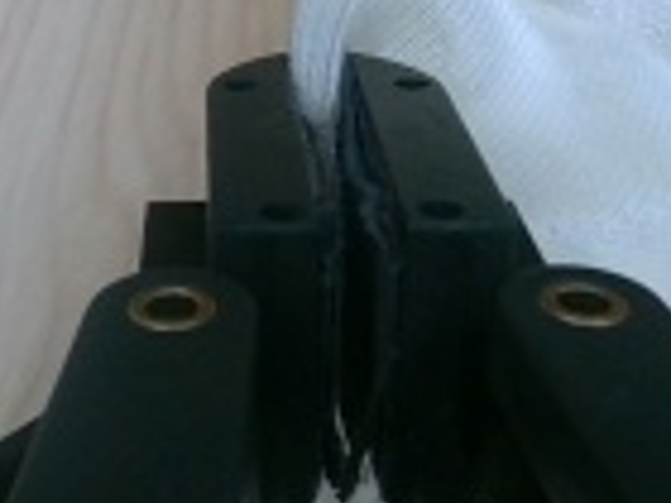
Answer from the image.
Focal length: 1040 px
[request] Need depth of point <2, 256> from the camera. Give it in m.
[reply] 0.170
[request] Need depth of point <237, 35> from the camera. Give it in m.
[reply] 0.183
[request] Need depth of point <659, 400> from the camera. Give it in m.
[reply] 0.066
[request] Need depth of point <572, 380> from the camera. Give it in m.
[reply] 0.068
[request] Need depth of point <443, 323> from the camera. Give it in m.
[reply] 0.082
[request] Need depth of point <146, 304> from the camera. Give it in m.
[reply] 0.073
